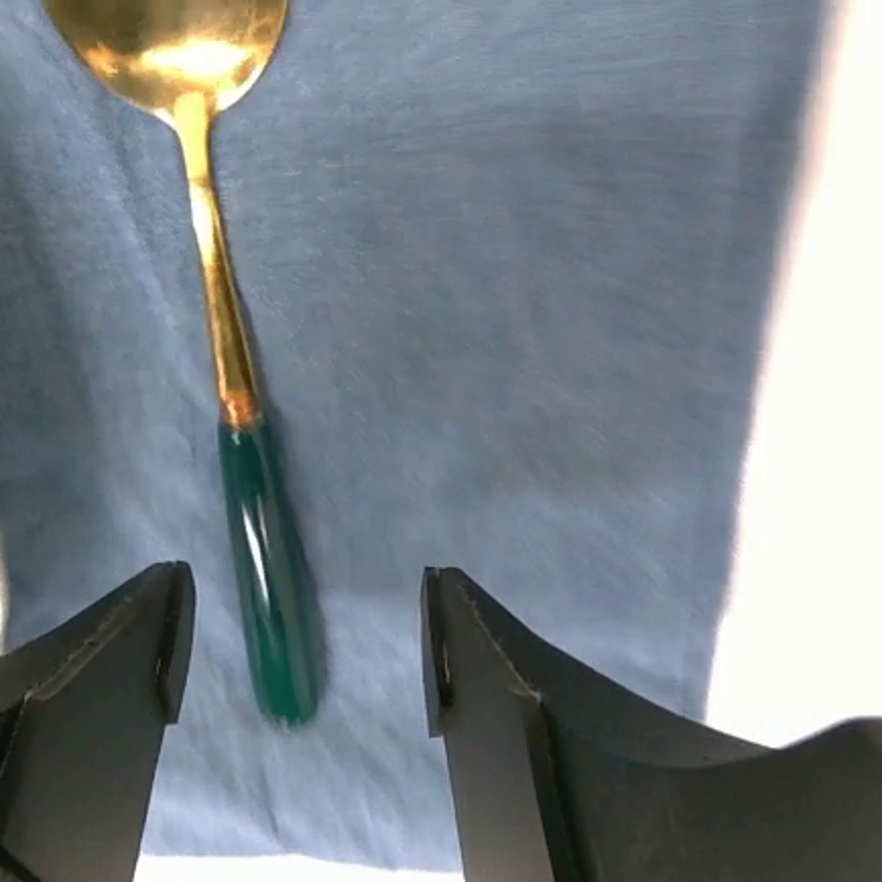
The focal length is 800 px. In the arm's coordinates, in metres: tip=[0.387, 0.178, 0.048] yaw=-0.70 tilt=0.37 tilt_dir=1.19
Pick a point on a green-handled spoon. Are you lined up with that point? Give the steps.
Green-handled spoon: at (222, 356)
Spot straight below the gripper: (322, 516)
Offset right in the picture ≈ -0.018 m
Offset up in the picture ≈ 0.037 m
Picture right, in the arm's axes = (cos(yaw), sin(yaw)) = (cos(-0.70), sin(-0.70)) = (0.765, -0.644)
Picture up, in the arm's axes = (-sin(yaw), cos(yaw)) = (0.644, 0.765)
Move = offset right × picture right + offset up × picture up = -0.018 × (0.765, -0.644) + 0.037 × (0.644, 0.765) = (0.010, 0.040) m
Target = tip + move = (0.387, 0.178) + (0.010, 0.040) = (0.397, 0.218) m
Distance to move = √(0.010² + 0.040²) = 0.041 m
Lined up (within 0.02 m)? 0.041 ≥ 0.02, so no
